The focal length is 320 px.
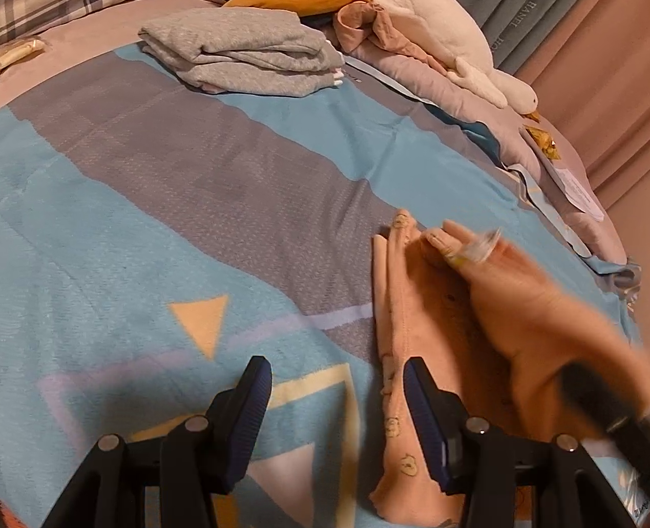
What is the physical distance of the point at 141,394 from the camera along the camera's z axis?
4.85 inches

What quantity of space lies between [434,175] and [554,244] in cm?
31.2

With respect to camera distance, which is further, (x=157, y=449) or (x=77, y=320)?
(x=77, y=320)

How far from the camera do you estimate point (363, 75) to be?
0.529 m

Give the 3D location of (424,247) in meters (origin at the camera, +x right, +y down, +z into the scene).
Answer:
(0.077, -0.014, 0.234)

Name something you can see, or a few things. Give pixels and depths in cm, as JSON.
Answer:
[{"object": "white plush goose", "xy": [427, 26], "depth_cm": 56.8}, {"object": "folded grey garment", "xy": [251, 57], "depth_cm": 31.1}]

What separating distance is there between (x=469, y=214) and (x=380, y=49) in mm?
435

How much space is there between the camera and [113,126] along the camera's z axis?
20.9 centimetres

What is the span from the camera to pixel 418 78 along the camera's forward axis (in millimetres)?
553

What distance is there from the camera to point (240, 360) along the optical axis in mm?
153

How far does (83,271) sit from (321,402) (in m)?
0.155

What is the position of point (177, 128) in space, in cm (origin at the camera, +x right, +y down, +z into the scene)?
(-13.2, -12.3, 24.1)

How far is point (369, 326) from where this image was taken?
207 mm

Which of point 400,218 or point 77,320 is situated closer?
point 77,320

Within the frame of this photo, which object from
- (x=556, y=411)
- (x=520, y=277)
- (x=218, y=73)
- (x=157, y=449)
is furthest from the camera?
(x=218, y=73)

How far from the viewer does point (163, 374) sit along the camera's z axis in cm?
13.4

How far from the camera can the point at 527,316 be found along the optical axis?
148 millimetres

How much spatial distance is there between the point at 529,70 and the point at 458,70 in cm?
74.3
